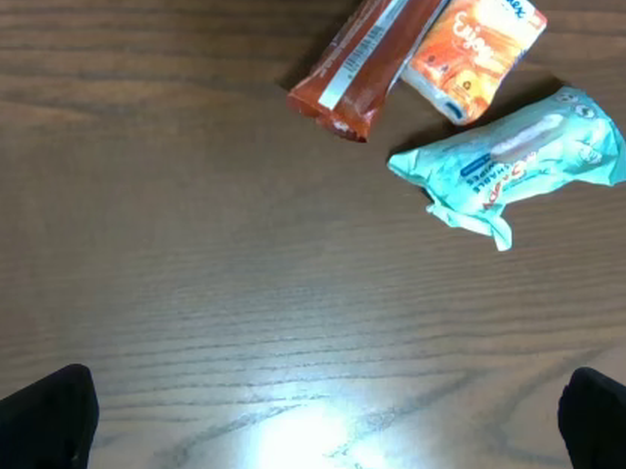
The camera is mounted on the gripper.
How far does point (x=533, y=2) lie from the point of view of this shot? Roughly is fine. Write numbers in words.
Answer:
Two hundred ninety-eight millimetres
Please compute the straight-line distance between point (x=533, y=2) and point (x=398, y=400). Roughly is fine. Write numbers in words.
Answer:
Two hundred sixty-two millimetres
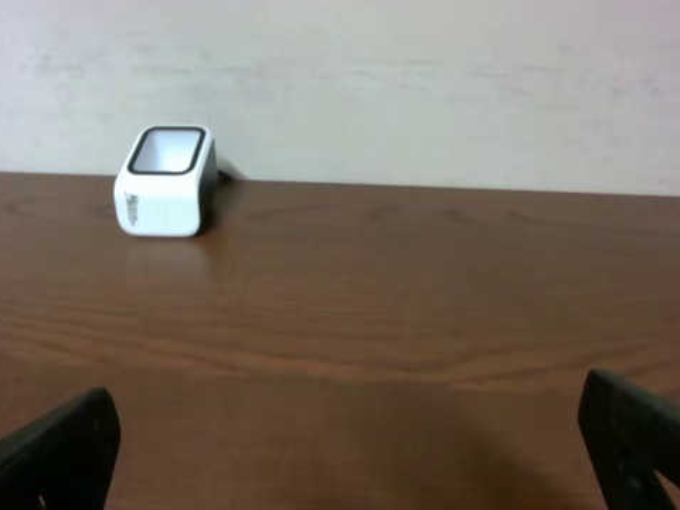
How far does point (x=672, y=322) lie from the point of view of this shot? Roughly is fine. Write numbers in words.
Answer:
Three hundred eighty millimetres
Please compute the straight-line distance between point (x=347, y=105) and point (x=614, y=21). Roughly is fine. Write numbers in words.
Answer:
Two hundred ninety-six millimetres
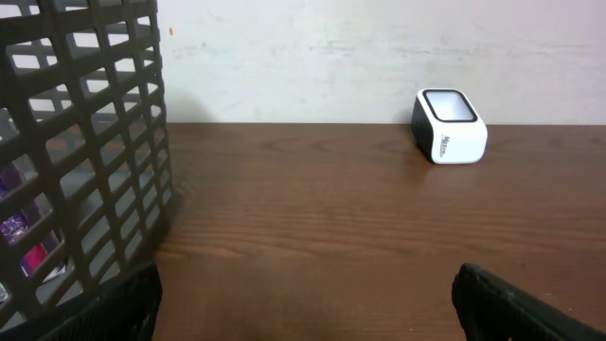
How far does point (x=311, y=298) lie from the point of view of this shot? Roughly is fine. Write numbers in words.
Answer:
Two hundred seventy-seven millimetres
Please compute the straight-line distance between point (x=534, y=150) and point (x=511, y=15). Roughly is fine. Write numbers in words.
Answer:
Two hundred thirty-five millimetres
